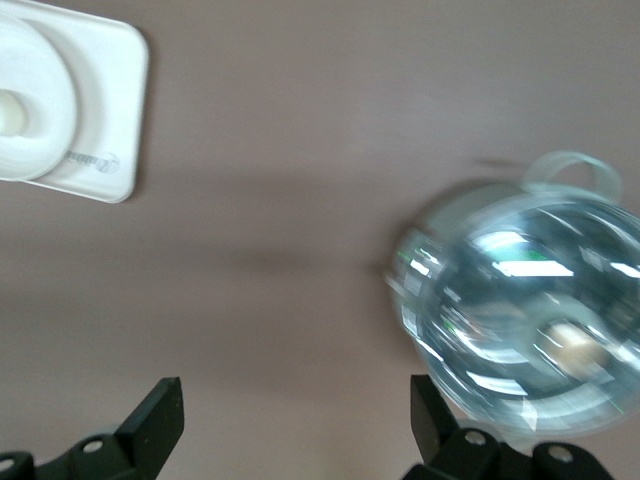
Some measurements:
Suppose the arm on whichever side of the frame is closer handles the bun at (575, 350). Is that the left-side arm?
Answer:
no
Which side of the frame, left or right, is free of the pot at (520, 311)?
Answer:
left
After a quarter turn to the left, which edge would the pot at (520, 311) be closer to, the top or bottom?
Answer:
top
